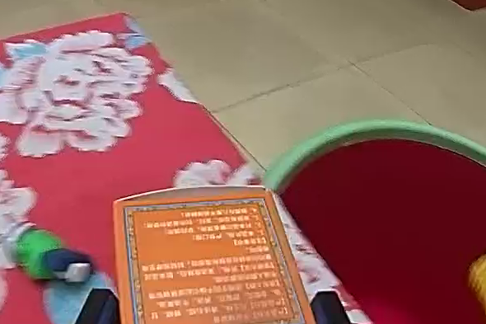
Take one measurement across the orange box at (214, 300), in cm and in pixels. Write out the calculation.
Physical span ≈ 4.2 cm
Edge pixels: (120, 310), (306, 292)
Span in the image = √((306 − 120)² + (310 − 292)²) = 187 px
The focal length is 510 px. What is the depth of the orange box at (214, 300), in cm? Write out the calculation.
Distance from the camera = focal length × physical span ÷ span in the image = 510 × 4.2 ÷ 187 = 11.5 cm
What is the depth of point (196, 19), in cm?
152.4
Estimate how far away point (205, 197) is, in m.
0.130
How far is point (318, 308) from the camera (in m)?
0.109
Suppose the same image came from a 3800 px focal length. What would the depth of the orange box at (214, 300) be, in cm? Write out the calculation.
Distance from the camera = focal length × physical span ÷ span in the image = 3800 × 4.2 ÷ 187 = 85.3 cm
